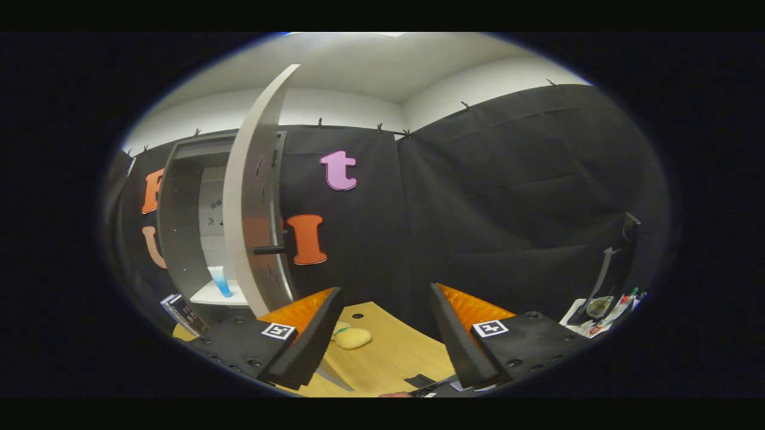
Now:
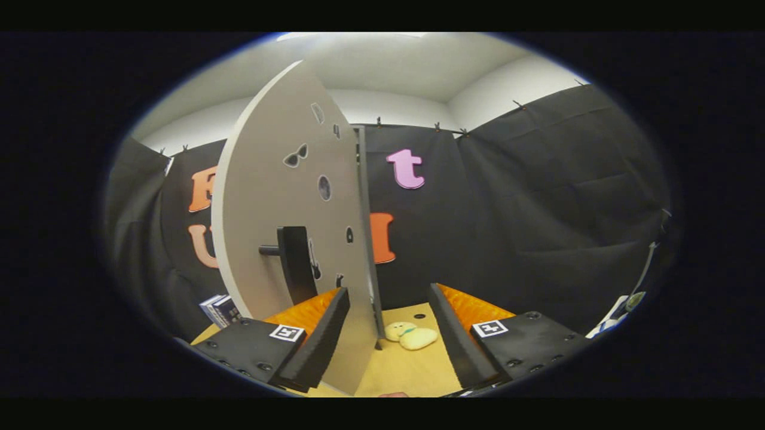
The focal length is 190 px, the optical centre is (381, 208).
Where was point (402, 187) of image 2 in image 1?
[333, 188]
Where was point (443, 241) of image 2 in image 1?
[374, 242]
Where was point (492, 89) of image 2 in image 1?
[446, 92]
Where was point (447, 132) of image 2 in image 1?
[388, 133]
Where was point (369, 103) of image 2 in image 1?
[318, 103]
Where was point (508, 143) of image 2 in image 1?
[449, 144]
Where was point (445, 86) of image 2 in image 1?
[399, 87]
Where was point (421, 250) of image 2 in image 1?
[351, 251]
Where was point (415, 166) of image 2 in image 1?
[348, 167]
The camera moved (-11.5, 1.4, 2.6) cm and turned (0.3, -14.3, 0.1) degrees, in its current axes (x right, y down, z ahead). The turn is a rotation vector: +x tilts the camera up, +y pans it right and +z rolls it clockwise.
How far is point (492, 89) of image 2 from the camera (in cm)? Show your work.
Same point in image 1: (446, 92)
Lens distortion: too large to triangulate
Depth by eye ≈ 188.9 cm
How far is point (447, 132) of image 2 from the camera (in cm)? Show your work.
Same point in image 1: (388, 133)
Lens distortion: too large to triangulate
Depth by eye ≈ 115.3 cm
